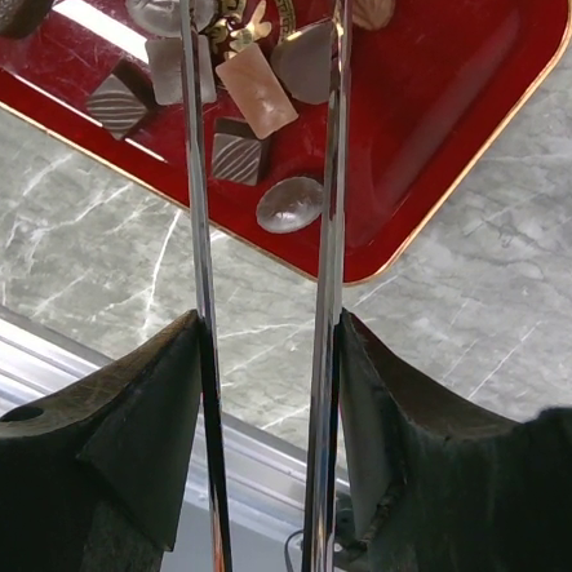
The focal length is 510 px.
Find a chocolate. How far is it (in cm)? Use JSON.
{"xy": [253, 87], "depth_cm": 21.6}
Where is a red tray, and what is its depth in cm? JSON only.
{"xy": [479, 29], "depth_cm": 21.3}
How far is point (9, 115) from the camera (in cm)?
25.3
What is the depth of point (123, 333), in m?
0.315
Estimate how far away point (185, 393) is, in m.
0.121
